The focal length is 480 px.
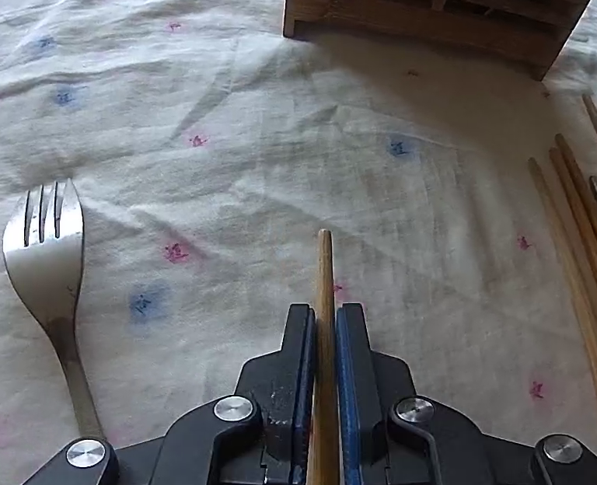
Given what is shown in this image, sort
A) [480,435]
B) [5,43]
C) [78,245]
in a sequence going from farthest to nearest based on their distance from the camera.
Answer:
1. [5,43]
2. [78,245]
3. [480,435]

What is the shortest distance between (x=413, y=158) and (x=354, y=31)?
8.0 cm

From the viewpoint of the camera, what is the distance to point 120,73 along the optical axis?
18.5 centimetres

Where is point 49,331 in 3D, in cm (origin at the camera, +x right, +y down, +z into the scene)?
(-7.3, 2.7, 12.6)

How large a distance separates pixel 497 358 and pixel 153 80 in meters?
0.17

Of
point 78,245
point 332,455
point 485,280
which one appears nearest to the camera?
point 332,455

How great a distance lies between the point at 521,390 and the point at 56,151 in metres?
0.18

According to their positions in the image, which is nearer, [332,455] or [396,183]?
[332,455]

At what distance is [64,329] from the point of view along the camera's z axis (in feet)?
0.42

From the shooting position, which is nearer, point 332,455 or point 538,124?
point 332,455

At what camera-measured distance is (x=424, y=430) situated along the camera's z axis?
0.08 meters

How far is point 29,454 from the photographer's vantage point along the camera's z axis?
113mm

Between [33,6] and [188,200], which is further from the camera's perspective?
[33,6]

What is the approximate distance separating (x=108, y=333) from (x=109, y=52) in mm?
128

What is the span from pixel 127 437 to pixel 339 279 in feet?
0.27

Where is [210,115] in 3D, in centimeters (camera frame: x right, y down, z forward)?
(-3.4, -4.9, 17.9)

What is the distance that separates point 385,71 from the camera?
204 mm

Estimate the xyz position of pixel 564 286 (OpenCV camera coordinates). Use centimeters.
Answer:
(9.9, 1.8, 16.0)

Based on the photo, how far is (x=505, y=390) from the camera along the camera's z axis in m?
0.14

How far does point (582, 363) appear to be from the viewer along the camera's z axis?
146mm

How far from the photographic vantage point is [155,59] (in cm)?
19.1

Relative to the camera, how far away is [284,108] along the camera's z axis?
18.5 cm

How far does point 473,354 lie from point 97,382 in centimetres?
11.5
